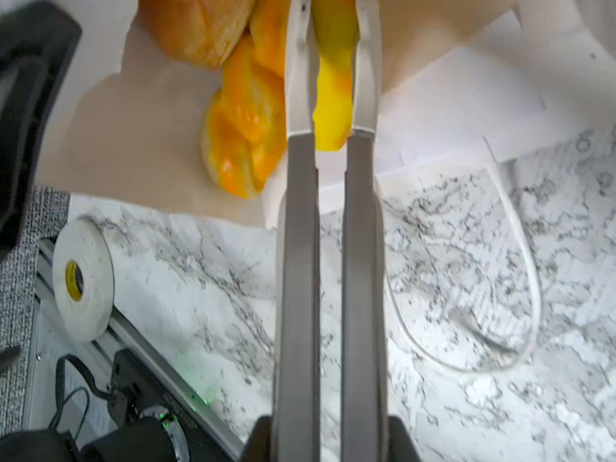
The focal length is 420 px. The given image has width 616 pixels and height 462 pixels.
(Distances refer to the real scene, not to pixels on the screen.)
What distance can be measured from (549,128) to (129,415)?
414 millimetres

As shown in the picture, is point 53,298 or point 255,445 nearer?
point 255,445

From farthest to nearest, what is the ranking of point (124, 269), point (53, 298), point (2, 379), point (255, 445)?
point (2, 379)
point (53, 298)
point (124, 269)
point (255, 445)

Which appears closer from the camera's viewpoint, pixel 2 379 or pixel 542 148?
pixel 542 148

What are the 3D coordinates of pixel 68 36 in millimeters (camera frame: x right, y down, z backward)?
(-57, -44, -101)

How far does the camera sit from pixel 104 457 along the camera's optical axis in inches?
12.78

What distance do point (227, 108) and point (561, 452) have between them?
0.214m

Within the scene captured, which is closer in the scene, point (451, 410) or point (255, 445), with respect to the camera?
point (255, 445)

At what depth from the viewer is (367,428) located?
0.073 m

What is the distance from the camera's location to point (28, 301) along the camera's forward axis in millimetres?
562

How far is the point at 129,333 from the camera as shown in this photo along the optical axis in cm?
42.4

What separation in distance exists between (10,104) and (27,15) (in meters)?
0.021

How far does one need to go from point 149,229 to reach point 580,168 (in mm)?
339

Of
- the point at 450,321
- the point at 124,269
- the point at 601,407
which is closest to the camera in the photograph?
the point at 601,407

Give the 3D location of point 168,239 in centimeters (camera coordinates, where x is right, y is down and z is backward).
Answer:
(-12.0, 0.5, -36.9)

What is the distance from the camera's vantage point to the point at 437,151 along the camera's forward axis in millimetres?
209

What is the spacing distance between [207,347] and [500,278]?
237 mm

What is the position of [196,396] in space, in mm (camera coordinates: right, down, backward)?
(-92, 129, -364)

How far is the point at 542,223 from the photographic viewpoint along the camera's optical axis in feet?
0.594

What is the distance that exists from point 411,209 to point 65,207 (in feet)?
1.576

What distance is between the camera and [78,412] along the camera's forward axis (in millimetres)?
499

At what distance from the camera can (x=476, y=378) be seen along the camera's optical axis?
0.207 metres

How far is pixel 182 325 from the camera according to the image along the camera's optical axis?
1.193 ft
